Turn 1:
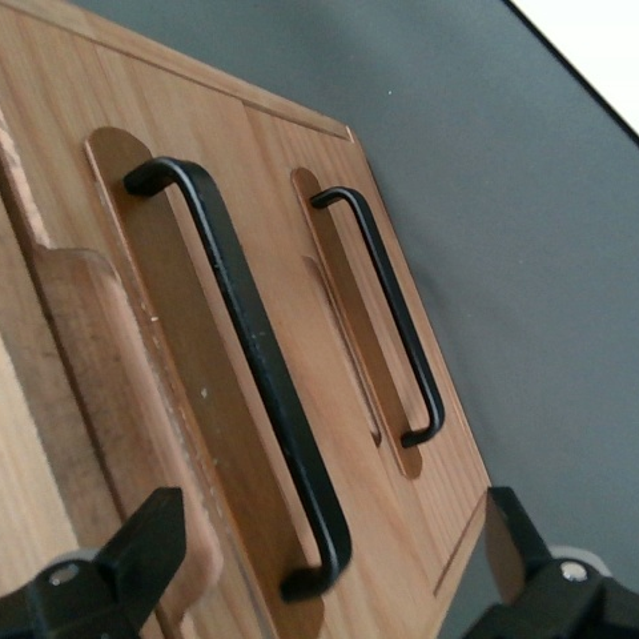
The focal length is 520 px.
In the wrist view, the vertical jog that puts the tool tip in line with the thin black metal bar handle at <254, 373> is 3.0 cm up.
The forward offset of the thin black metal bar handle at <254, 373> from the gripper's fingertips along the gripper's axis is 3.5 cm.
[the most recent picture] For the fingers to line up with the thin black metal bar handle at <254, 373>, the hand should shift 2.9 cm left.
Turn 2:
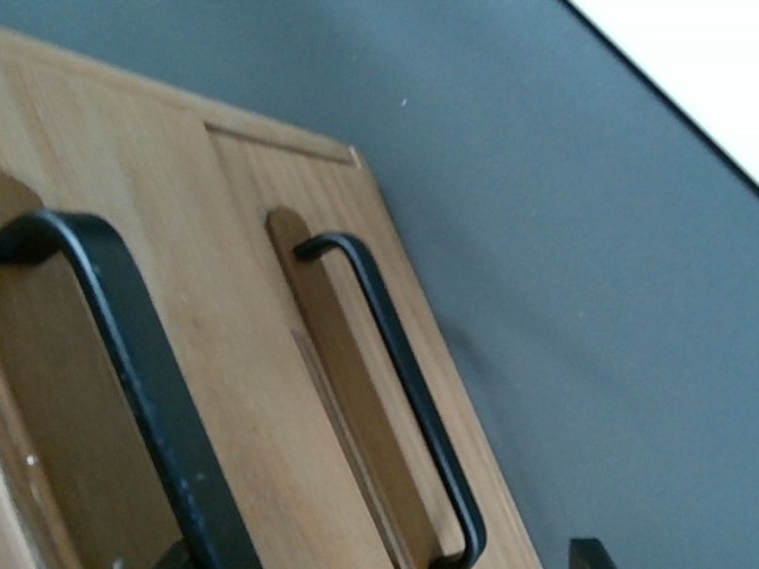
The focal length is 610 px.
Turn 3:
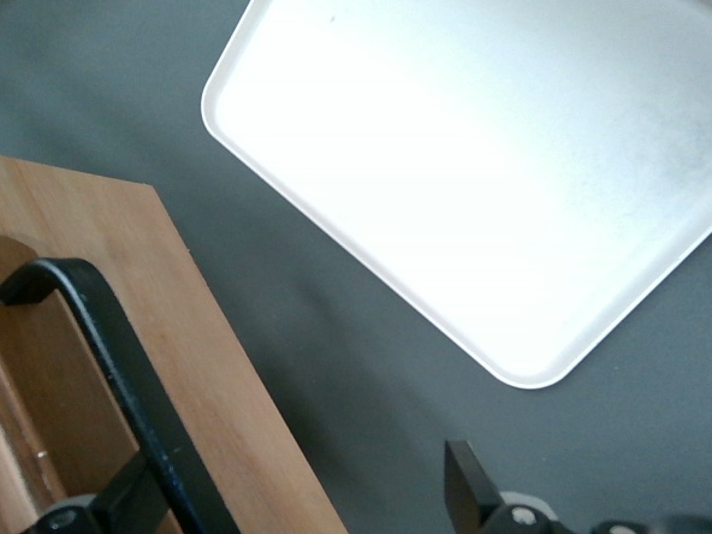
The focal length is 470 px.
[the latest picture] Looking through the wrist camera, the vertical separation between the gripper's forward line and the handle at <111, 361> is 3.6 cm up.
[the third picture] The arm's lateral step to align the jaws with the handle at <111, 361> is 5.3 cm left.
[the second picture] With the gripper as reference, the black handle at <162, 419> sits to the left.
